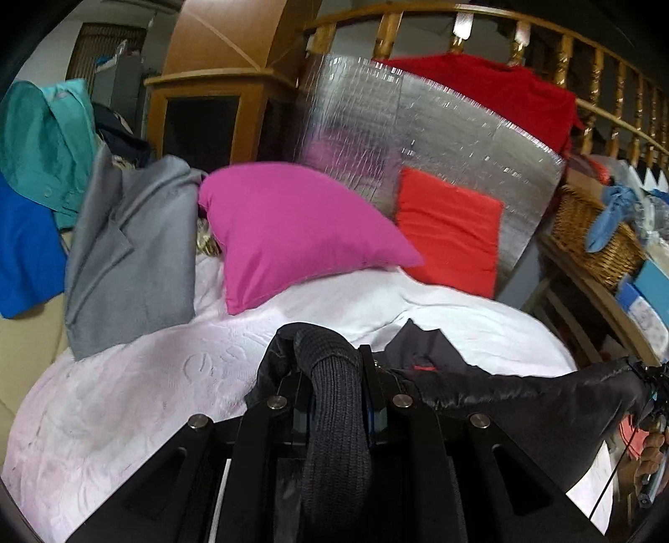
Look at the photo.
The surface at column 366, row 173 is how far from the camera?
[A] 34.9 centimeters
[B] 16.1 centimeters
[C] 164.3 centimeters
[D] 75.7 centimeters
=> [D]
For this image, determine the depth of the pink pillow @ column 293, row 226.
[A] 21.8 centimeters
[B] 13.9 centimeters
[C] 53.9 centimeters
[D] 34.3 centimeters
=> [D]
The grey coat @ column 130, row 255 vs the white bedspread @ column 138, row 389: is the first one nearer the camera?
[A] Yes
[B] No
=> [B]
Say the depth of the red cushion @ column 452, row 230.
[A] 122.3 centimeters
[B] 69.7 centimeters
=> [B]
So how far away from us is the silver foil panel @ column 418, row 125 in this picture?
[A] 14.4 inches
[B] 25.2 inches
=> [B]
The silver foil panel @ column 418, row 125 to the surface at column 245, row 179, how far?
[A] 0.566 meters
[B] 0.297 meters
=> [A]
